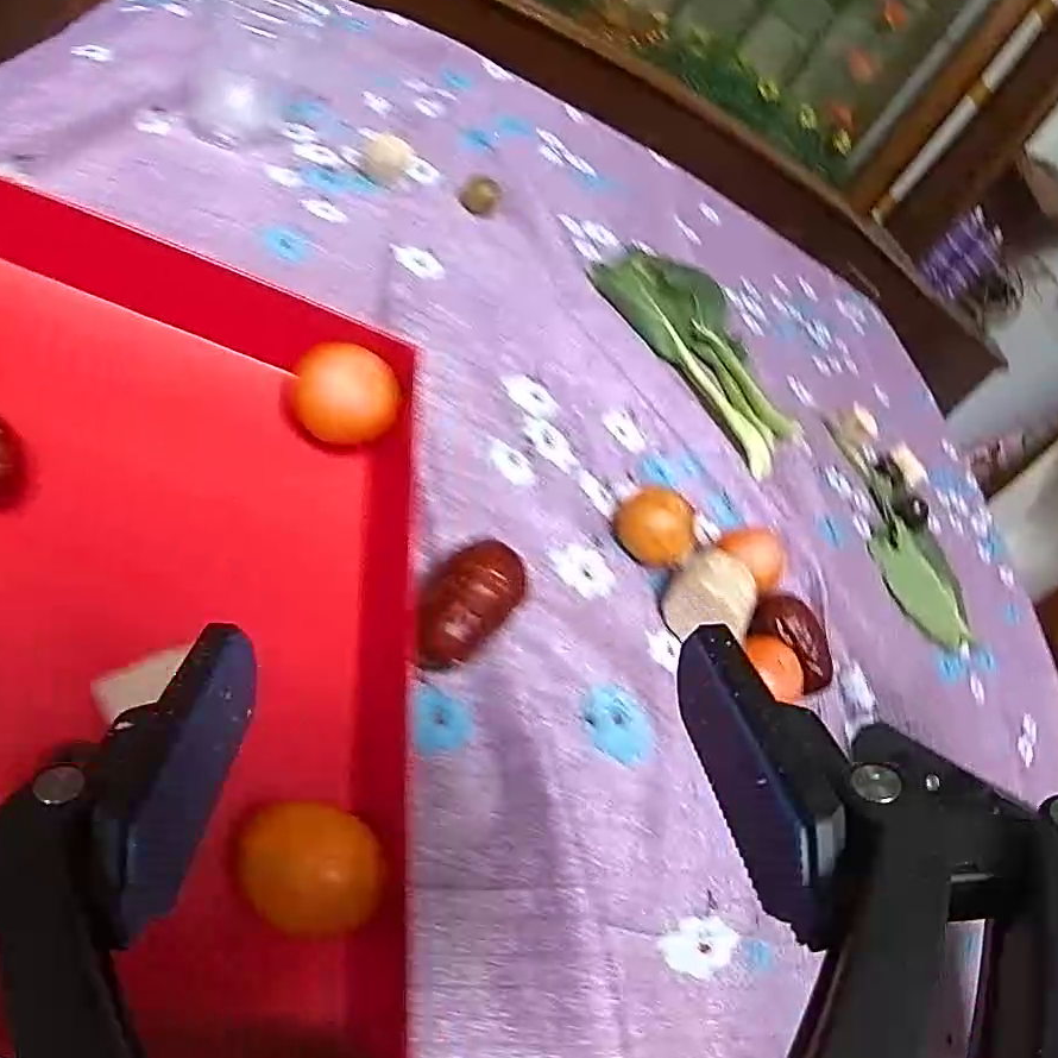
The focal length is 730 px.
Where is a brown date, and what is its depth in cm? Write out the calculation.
Location: (473, 592)
Edge pixels: (432, 571), (494, 633)
Size in the image = sqrt((494 - 432)^2 + (633 - 571)^2) = 88 px
True size ≈ 2.7 cm
Depth = focal length * true size / size in the image = 730 * 2.7 / 88 = 22.4 cm
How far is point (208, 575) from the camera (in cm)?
19.8
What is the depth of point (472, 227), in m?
0.413
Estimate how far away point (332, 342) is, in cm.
25.7
